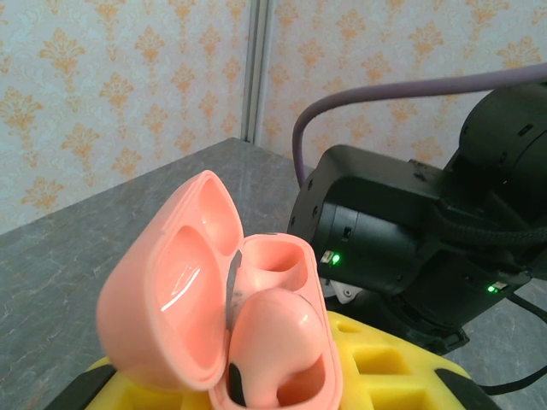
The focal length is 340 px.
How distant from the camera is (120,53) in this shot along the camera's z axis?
19.82 inches

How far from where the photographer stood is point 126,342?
0.049 m

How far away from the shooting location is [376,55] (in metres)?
0.632

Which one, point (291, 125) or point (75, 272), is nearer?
point (75, 272)

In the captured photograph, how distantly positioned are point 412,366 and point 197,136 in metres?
0.707

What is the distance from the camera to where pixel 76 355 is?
33.2cm

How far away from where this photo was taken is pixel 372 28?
616 millimetres

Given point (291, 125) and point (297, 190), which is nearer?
point (297, 190)

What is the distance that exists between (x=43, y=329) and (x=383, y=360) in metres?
0.399

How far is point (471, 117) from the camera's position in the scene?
0.593ft

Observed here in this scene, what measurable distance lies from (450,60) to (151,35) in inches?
19.74

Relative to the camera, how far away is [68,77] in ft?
1.494

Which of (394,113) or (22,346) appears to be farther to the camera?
(394,113)

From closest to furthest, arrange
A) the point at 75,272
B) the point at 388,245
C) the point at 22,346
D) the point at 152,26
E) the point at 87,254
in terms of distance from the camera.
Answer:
the point at 388,245 → the point at 22,346 → the point at 75,272 → the point at 87,254 → the point at 152,26

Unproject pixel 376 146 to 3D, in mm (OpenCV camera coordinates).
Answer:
(225, -125, 706)

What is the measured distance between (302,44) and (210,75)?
20.4cm

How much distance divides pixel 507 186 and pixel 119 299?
164 mm

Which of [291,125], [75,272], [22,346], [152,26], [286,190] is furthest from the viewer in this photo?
[291,125]

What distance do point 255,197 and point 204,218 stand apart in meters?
0.529

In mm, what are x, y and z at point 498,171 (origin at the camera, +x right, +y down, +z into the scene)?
(107, -16, 155)

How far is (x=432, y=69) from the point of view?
23.30 inches

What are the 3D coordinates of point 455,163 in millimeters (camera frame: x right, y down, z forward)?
(109, -25, 196)

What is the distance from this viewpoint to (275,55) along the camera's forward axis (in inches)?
29.24
